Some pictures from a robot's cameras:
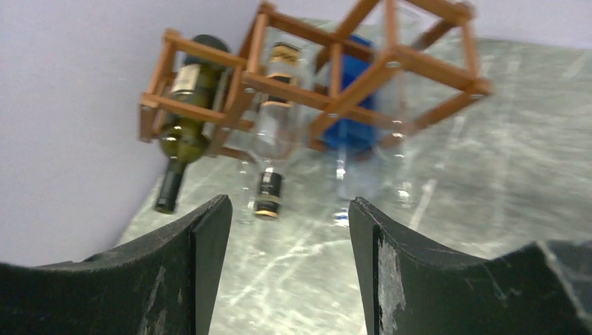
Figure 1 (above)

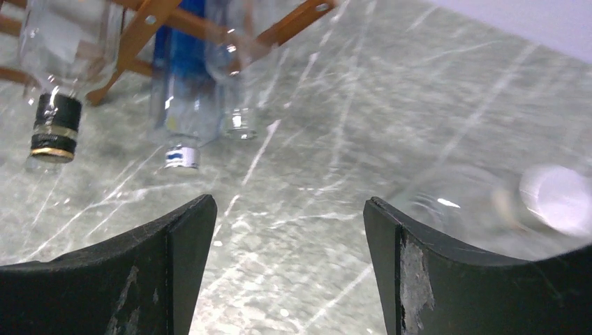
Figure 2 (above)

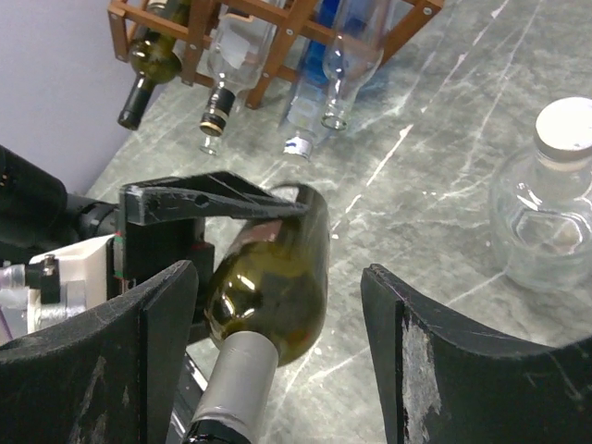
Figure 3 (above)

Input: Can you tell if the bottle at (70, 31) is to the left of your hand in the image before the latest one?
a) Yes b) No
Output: a
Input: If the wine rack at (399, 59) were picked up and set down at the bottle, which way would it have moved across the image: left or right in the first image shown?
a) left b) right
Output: a
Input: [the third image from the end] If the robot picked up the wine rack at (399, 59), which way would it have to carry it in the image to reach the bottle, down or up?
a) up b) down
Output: b
